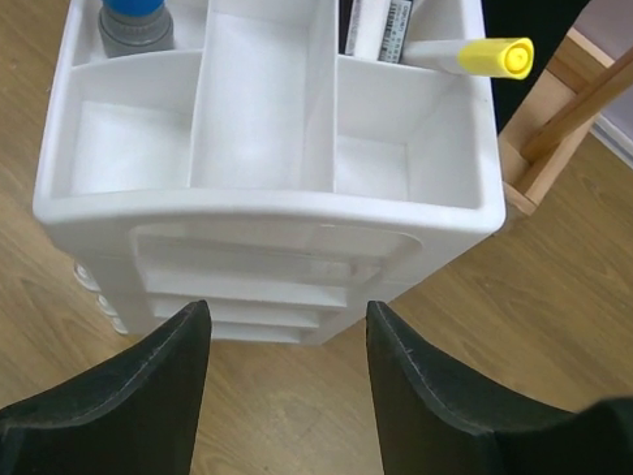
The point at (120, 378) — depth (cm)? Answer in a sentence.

It's 9.0 cm away.

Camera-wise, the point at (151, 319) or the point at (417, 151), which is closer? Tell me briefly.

the point at (417, 151)

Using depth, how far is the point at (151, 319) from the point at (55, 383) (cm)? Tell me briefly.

About 10.3 cm, straight-line.

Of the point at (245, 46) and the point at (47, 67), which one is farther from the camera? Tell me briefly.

Looks like the point at (47, 67).

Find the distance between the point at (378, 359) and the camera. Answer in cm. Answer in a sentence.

It's about 12.5 cm away.

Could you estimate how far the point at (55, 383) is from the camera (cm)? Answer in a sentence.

The depth is 36.6 cm.

